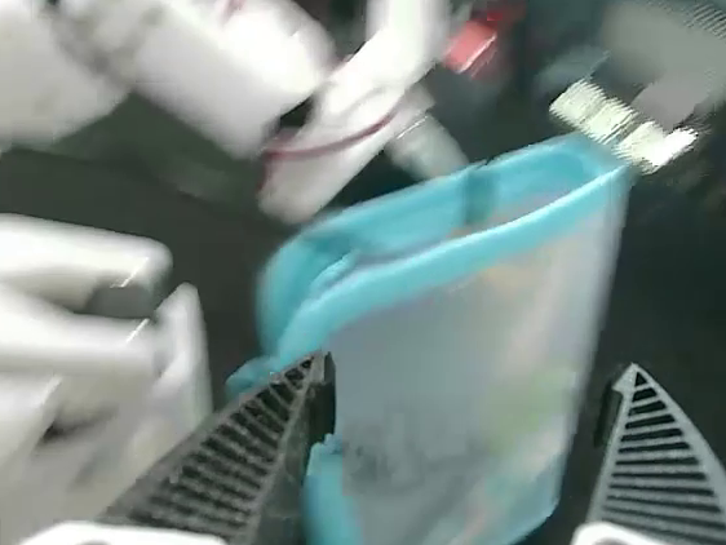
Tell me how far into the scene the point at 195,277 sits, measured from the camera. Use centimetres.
41.3 cm

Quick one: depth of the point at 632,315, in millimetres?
393 mm

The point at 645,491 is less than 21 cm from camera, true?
yes

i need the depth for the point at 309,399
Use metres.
0.117 m

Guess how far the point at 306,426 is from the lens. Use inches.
4.5 in

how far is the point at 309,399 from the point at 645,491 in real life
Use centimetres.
6.1 cm

